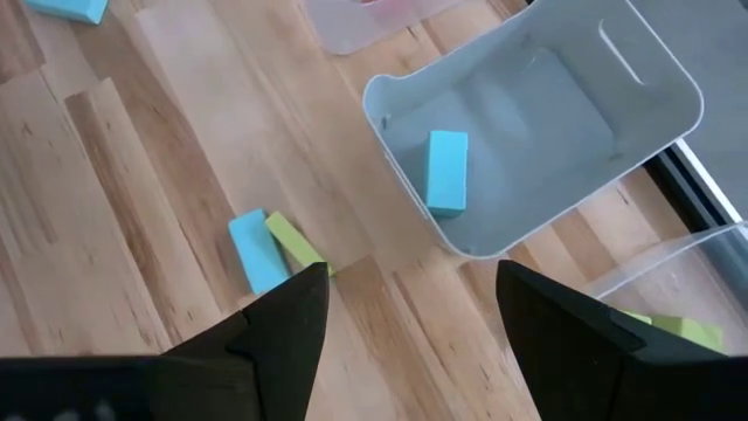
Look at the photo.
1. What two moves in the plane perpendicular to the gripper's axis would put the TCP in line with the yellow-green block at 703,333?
Right 21.4 centimetres and down 11.6 centimetres.
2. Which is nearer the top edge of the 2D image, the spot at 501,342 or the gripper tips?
The gripper tips.
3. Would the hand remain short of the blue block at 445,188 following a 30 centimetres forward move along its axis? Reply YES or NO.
NO.
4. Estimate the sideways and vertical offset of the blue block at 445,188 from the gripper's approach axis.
Right 3.7 centimetres and down 2.8 centimetres.
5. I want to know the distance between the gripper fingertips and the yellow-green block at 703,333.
27.1 centimetres.
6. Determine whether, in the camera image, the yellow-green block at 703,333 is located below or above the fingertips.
Below.
